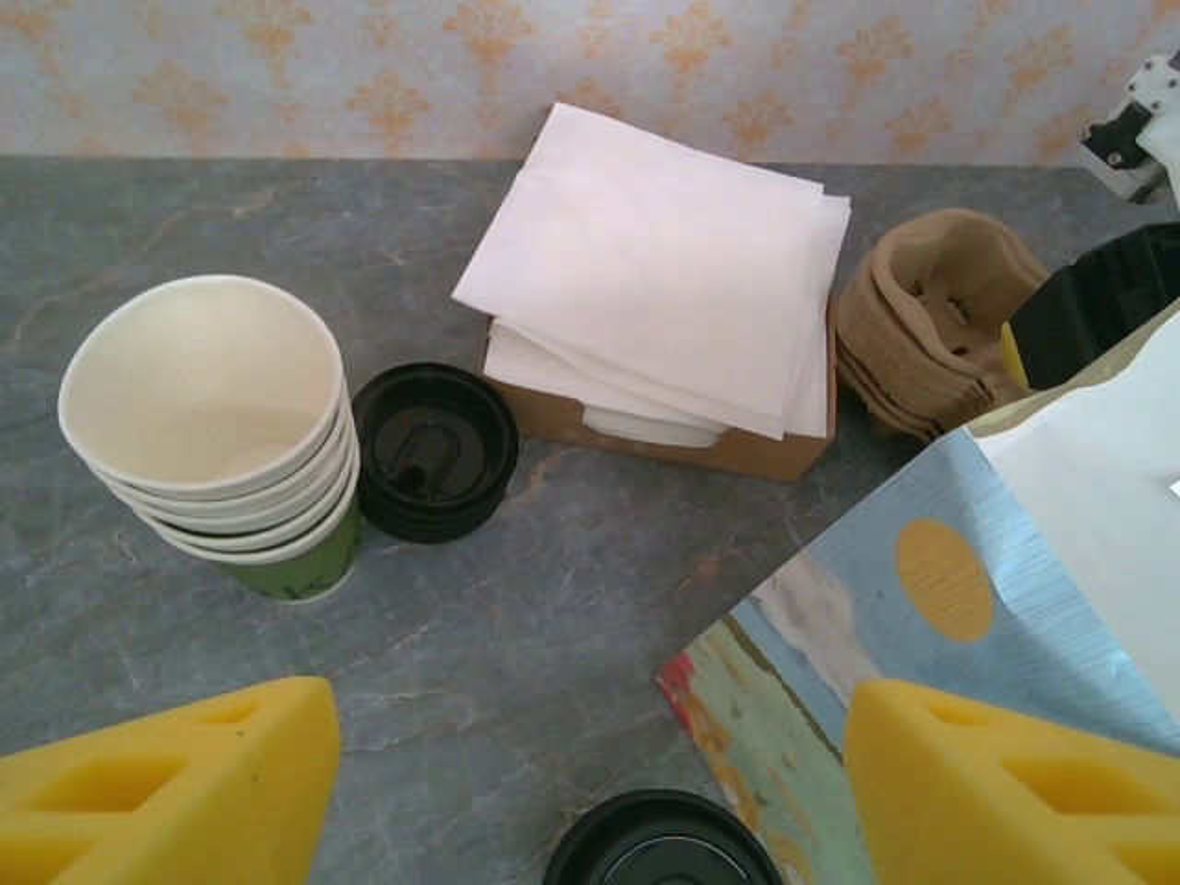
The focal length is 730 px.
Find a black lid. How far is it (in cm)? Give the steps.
Pixel: (649, 837)
Opposite edges: (565, 837), (753, 837)
Apparent size = 753 - 565 = 188 px
Real size ≈ 6.6 cm
Distance from the camera = focal length * real size / apparent size = 730 * 6.6 / 188 = 25.6 cm
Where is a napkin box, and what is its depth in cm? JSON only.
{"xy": [546, 415], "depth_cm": 42.1}
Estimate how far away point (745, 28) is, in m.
0.508
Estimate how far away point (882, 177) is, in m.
0.620
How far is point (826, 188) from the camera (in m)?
0.601
